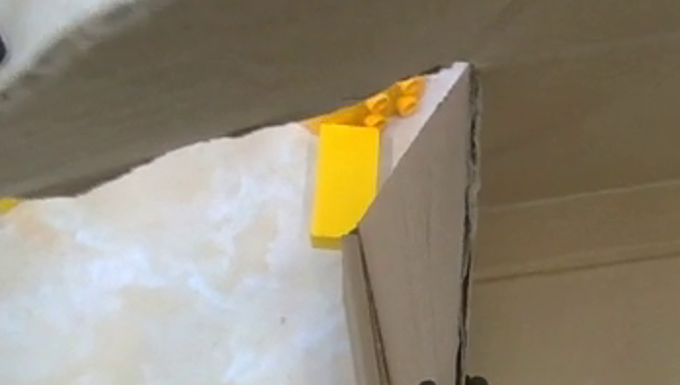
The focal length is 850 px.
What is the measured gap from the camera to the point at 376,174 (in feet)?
1.114

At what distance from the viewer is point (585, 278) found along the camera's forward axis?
0.327m

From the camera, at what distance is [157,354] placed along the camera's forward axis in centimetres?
32.2

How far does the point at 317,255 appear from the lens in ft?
1.117

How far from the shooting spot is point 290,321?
32.7 cm

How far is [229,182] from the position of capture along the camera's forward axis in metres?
0.355

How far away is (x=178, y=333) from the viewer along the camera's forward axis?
1.068 feet

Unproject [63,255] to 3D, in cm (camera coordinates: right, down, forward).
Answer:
(-10.5, 2.5, 34.0)

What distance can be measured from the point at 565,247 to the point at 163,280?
154mm

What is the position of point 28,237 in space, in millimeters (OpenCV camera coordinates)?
(-118, 18, 344)

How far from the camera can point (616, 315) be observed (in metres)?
0.320

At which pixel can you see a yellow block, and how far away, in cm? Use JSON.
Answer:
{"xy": [346, 180], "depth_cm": 34.1}

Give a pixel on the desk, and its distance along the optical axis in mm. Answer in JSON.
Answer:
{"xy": [102, 329], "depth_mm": 326}
